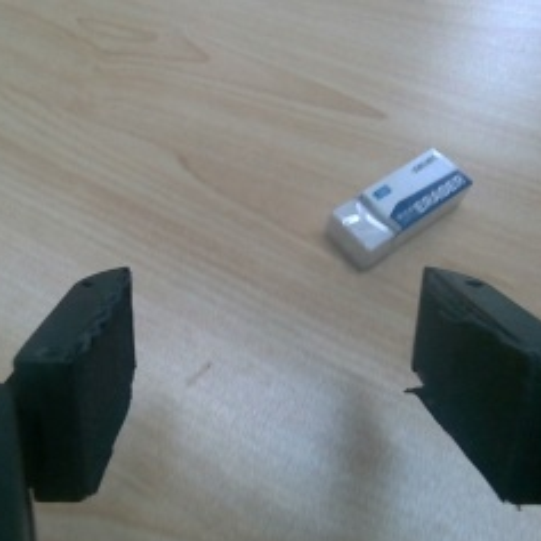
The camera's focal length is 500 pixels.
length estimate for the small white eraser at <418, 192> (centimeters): 4
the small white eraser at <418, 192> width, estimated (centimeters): 2
